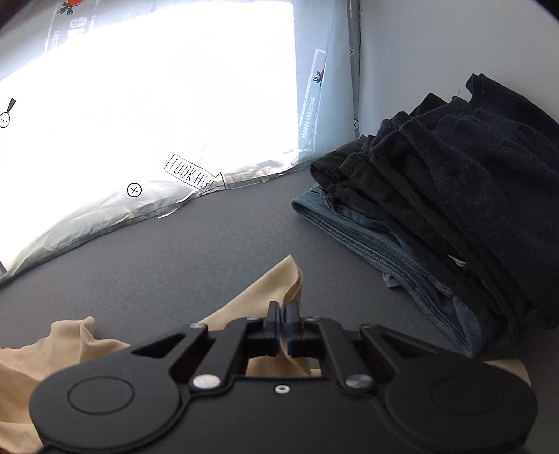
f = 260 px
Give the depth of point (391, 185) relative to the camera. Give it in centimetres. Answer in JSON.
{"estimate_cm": 25.4}
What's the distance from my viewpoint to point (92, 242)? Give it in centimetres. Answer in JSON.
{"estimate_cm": 38.3}
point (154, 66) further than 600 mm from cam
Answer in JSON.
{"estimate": false}
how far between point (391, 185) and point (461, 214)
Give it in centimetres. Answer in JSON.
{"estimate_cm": 9.5}
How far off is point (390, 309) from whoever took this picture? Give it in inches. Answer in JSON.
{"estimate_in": 10.3}
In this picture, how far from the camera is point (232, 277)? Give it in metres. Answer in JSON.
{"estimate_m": 0.313}
